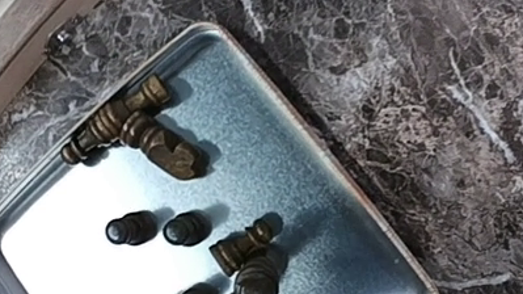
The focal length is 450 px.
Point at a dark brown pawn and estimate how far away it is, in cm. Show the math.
Position in the image: (188, 229)
Edges: (179, 214), (194, 245)
Apparent size = sqrt((194 - 179)**2 + (245 - 214)**2) = 34 px
Physical size ~ 1.5 cm
Depth = focal length * physical size / apparent size = 450 * 1.5 / 34 = 19.9 cm
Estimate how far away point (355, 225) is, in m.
0.195
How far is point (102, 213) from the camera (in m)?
0.203
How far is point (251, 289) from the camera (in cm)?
16.4
